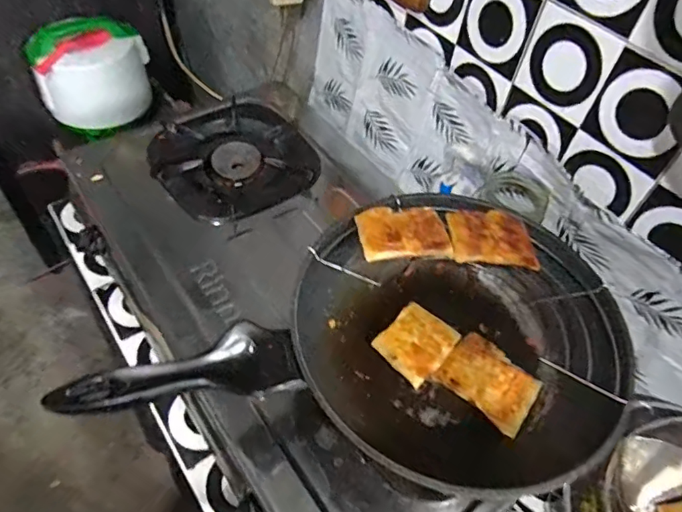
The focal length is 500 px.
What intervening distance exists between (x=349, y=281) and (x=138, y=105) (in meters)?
0.892

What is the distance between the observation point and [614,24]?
47.9cm

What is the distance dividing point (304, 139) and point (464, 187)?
241 millimetres

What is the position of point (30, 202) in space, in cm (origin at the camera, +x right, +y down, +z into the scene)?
(-98.3, -16.9, 157.5)

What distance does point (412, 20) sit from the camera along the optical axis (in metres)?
0.691

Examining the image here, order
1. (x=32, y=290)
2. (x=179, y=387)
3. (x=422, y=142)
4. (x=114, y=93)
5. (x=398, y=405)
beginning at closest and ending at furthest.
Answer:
1. (x=179, y=387)
2. (x=398, y=405)
3. (x=422, y=142)
4. (x=114, y=93)
5. (x=32, y=290)

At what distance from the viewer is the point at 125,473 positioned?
4.154 feet

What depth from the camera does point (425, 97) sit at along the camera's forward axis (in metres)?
0.738

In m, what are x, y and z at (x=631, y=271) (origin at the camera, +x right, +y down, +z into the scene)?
(0.325, 0.017, 0.558)

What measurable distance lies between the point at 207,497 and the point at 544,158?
0.554 meters

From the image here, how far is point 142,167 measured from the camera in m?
0.725

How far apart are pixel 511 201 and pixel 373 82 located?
1.008 ft

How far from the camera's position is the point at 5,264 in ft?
5.134

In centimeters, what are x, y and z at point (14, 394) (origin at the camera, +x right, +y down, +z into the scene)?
(-91.7, 39.0, 139.7)

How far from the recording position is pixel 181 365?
1.326 feet

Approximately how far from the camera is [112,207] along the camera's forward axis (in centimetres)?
70.8

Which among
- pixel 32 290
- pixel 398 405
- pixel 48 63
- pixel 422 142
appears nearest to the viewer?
pixel 398 405

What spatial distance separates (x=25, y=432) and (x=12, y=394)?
0.132 meters

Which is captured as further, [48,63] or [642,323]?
[48,63]

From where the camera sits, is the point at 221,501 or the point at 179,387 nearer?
the point at 179,387

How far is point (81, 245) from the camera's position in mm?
672

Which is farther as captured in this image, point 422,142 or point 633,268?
point 422,142

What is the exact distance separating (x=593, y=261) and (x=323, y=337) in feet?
1.105
